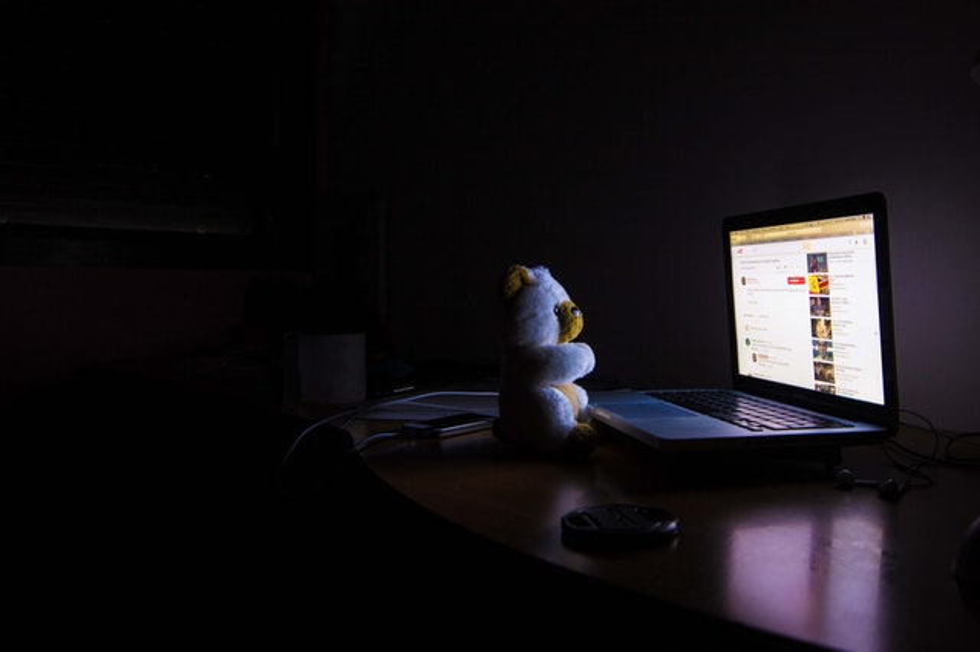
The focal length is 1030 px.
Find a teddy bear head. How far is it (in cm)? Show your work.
Location: (538, 308)
Edge pixels: (506, 273), (567, 342)
Size in pixels = √((567 - 506)² + (342 - 273)²) = 92 px
Real size ≈ 9.7 cm
Distance from the camera = focal length · real size / size in pixels = 1030 · 9.7 / 92 = 108.6 cm
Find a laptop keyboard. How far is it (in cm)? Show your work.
Location: (746, 410)
Edge pixels: (646, 392), (847, 426)
Size in pixels = √((847 - 646)² + (426 - 392)²) = 204 px
Real size ≈ 21.6 cm
Distance from the camera = focal length · real size / size in pixels = 1030 · 21.6 / 204 = 109.1 cm
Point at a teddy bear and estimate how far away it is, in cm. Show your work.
Location: (542, 366)
Edge pixels: (530, 267), (553, 453)
Size in pixels = √((553 - 530)² + (453 - 267)²) = 187 px
Real size ≈ 19.6 cm
Distance from the camera = focal length · real size / size in pixels = 1030 · 19.6 / 187 = 108.0 cm
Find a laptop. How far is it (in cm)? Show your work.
Location: (789, 340)
Edge pixels: (688, 450), (887, 215)
Size in pixels = √((887 - 688)² + (450 - 215)²) = 308 px
Real size ≈ 32.2 cm
Distance from the camera = focal length · real size / size in pixels = 1030 · 32.2 / 308 = 107.7 cm
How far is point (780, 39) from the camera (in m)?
1.33
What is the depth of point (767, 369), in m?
1.20
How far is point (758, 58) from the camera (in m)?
1.35
